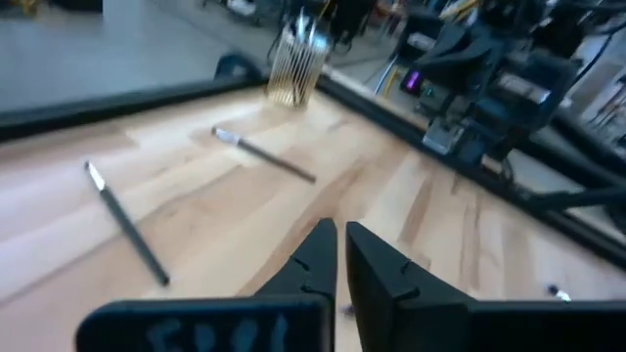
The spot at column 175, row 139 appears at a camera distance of 350 mm.
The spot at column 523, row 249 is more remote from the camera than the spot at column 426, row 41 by 80 mm.
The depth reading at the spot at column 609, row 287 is 448 mm.
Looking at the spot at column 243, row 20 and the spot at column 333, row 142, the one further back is the spot at column 243, row 20.
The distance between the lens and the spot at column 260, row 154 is 385 mm.
